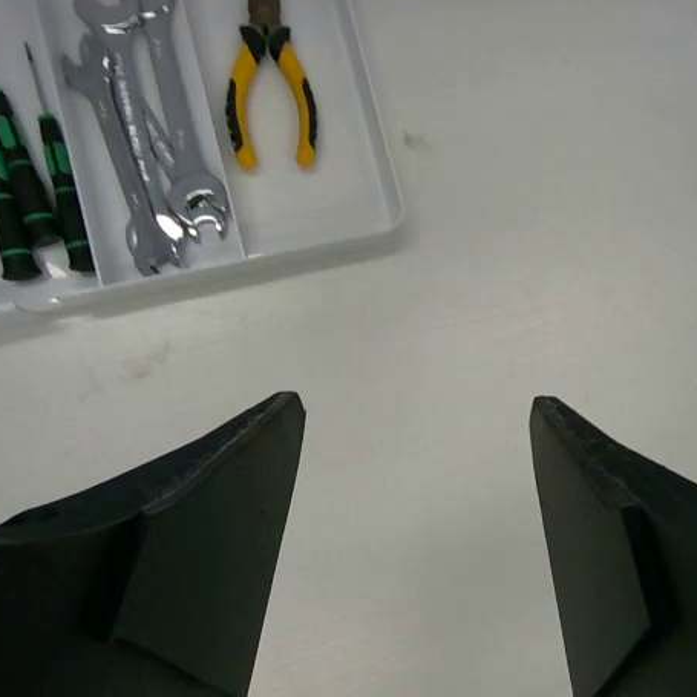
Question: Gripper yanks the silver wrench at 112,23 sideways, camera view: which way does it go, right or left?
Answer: Right.

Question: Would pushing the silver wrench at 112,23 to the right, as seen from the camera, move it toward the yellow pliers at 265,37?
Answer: Yes.

